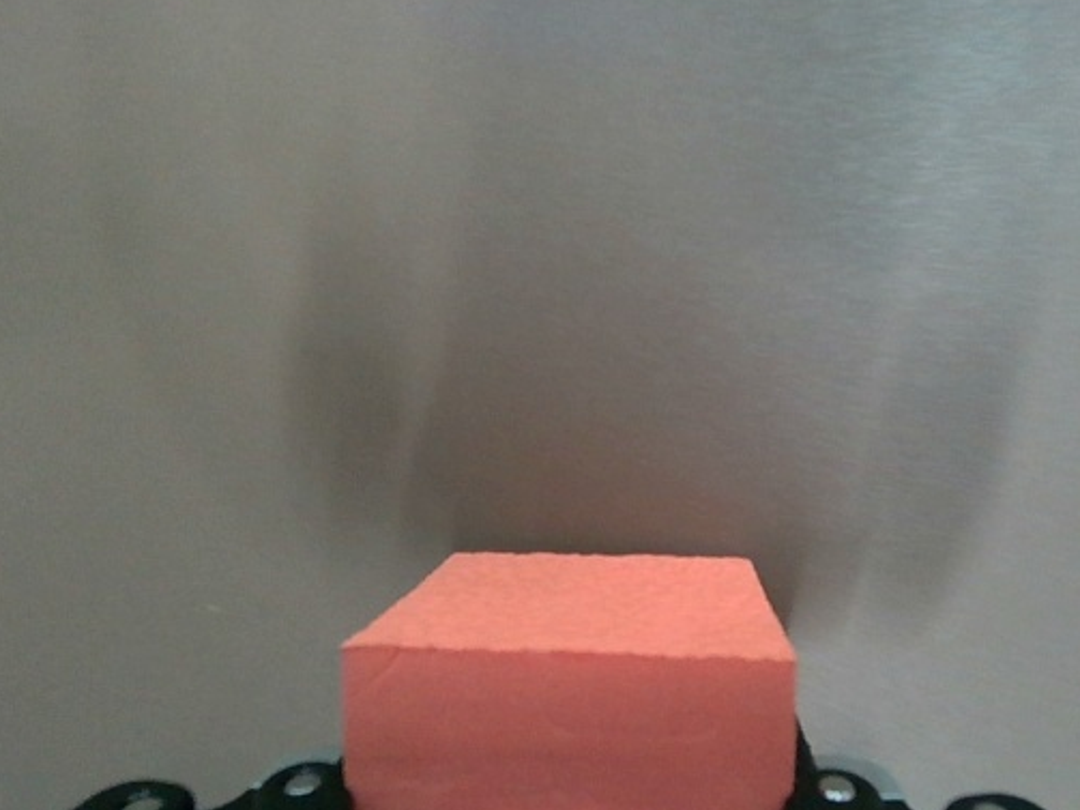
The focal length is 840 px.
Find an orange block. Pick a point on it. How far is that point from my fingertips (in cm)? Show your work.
Where the fingertips would meet: pixel (594, 736), depth ≈ 16.4 cm
Orange block: pixel (570, 725), depth ≈ 11.0 cm
Forward = object depth − fingertip depth = 11.0 − 16.4 = -5.4 cm
Right of the fingertips ≈ 0.0 cm
Down from the fingertips ≈ -2.2 cm
Straight-line distance = √(forward² + right² + down²) = √((-5.4)² + 0.0² + (-2.2)²) = 5.8 cm
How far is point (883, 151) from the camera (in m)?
0.161
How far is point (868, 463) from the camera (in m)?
0.165
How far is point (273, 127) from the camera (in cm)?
17.5
